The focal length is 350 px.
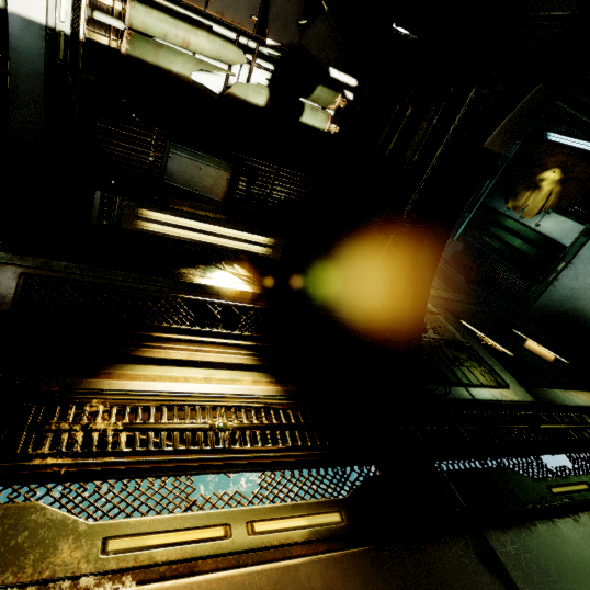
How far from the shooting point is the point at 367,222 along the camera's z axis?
4392 millimetres

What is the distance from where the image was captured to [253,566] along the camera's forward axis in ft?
6.39

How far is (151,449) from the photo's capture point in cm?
221

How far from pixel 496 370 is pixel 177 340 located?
427cm

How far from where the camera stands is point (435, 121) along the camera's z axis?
363 cm

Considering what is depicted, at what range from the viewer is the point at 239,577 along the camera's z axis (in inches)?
74.1

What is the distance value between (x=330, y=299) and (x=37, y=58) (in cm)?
378

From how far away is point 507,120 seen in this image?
2.81m

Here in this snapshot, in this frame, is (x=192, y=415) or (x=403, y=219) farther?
(x=403, y=219)

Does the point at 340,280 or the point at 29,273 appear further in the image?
the point at 340,280

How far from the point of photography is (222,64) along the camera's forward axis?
3.88 m

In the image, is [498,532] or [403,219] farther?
[403,219]

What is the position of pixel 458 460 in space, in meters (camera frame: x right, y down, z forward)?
(1.49, 1.49, 3.32)

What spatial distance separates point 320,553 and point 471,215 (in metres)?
11.4

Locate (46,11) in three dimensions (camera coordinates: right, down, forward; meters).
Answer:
(-2.31, -2.64, 3.06)

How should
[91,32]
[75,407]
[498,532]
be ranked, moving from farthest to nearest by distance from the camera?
[91,32]
[498,532]
[75,407]

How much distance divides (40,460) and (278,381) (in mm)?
1772

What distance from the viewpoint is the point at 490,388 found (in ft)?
14.7

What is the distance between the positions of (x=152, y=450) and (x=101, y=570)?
0.63m

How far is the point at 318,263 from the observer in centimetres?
439

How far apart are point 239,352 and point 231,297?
51 centimetres

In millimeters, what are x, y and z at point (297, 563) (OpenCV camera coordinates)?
(12, 1510, 2047)

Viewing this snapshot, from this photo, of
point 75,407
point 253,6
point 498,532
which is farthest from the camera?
point 253,6
